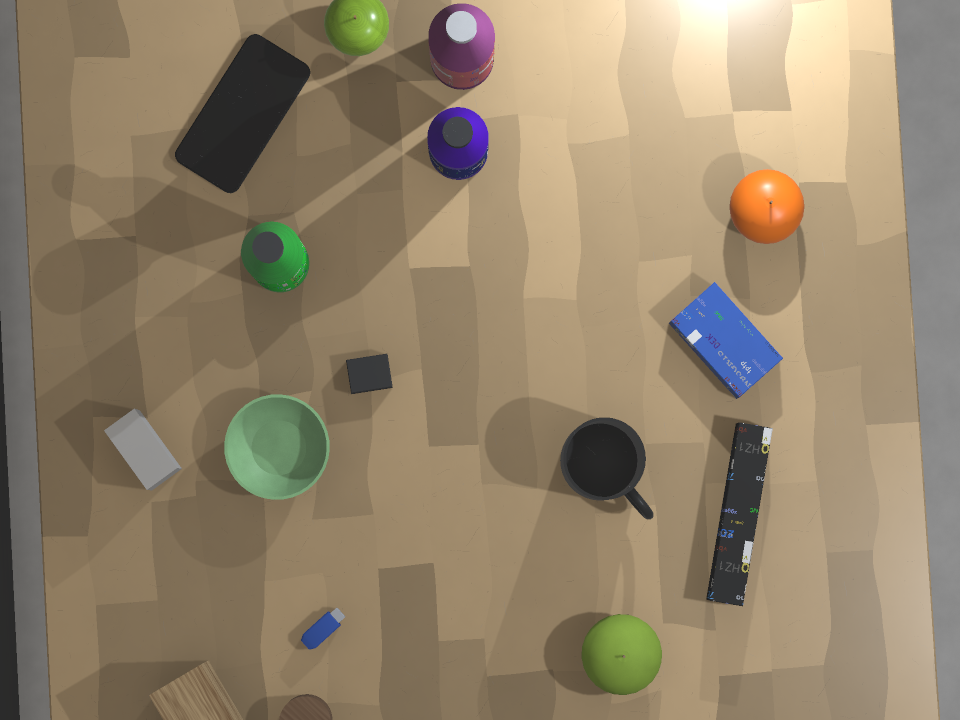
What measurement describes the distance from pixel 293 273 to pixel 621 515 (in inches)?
16.81

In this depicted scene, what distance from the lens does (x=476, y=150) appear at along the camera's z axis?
9.186 ft

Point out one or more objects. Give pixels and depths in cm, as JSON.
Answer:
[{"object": "phone", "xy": [242, 113], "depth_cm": 290.4}, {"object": "bottle", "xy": [275, 256], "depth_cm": 272.6}]

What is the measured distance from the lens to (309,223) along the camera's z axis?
2906 mm

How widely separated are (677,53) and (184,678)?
0.82 meters

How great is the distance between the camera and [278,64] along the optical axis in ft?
9.54

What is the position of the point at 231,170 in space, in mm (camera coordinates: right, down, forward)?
(-257, -196, 2900)

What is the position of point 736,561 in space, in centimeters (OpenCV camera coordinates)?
(26.1, 20.5, 284.6)

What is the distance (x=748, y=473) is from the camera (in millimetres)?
2851

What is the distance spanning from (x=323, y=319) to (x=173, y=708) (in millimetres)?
429

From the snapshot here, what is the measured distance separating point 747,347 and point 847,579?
0.26 meters

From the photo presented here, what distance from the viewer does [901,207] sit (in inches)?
114.49

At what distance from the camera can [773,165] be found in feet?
9.55

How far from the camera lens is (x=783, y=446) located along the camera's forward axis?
2894mm

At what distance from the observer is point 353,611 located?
2883 mm
